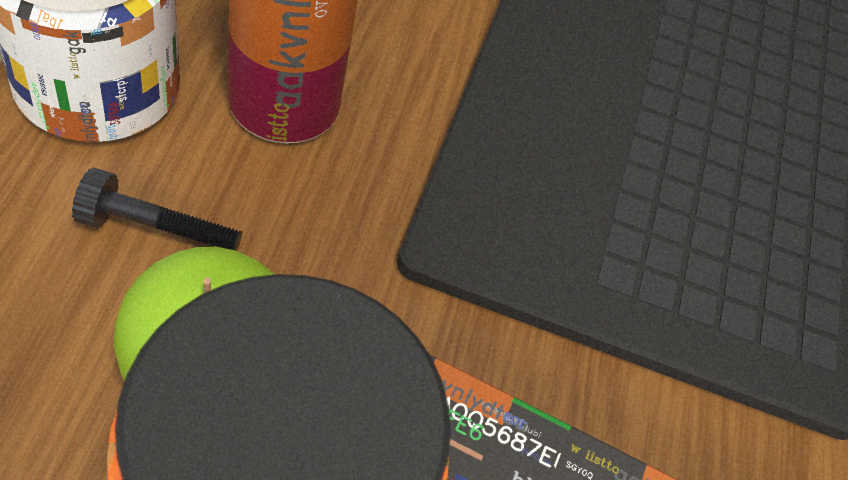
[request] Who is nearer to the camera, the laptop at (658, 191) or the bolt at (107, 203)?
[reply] The bolt.
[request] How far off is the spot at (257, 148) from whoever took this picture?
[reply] 43.3cm.
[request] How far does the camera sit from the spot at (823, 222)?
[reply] 45.5cm.
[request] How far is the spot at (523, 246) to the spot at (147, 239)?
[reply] 16.3cm.
